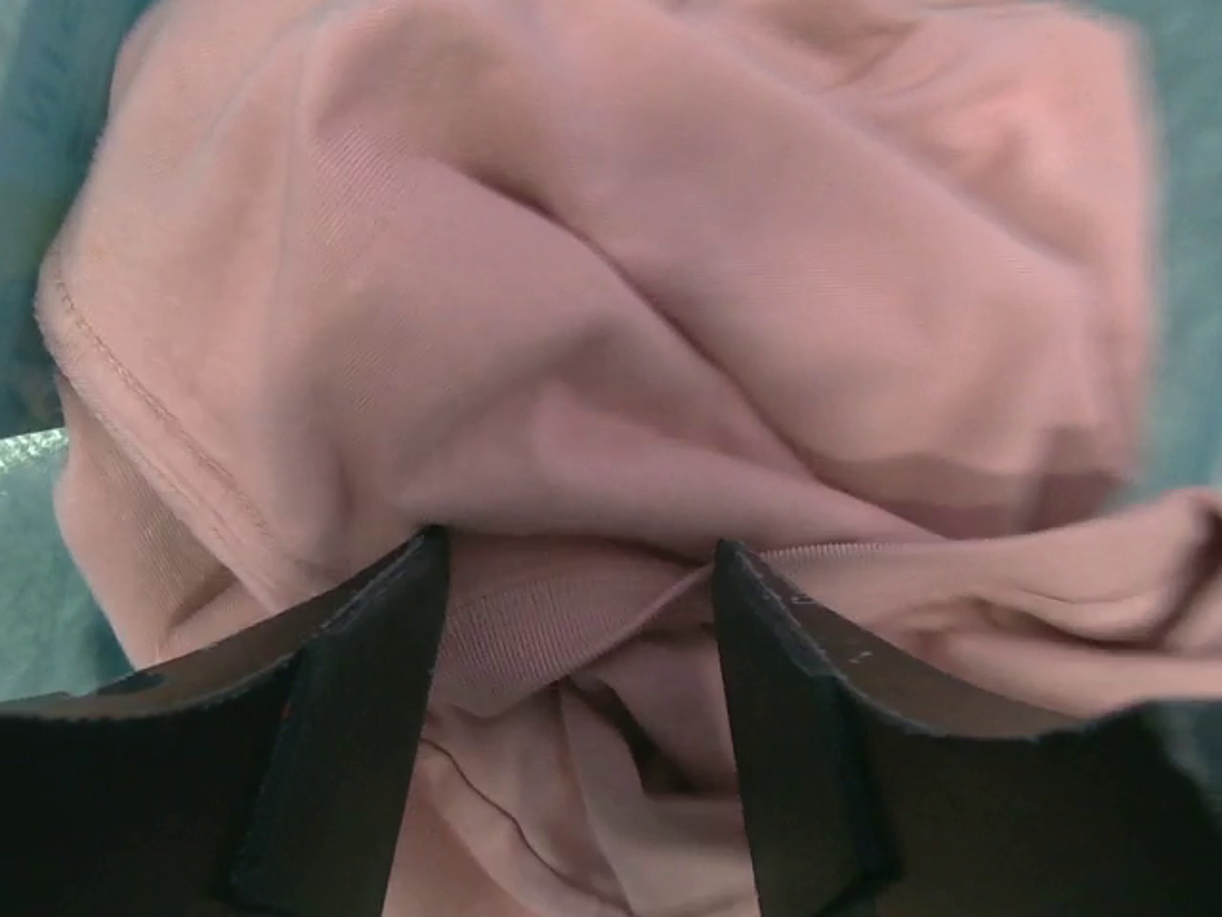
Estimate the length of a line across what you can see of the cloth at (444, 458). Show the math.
Physical size ~ 22.0 cm
Edges: (69, 458), (1131, 458)
Apparent size = 1131 - 69 = 1062 px
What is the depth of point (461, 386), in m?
0.12
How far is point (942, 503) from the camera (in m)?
0.16
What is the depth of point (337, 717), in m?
0.09
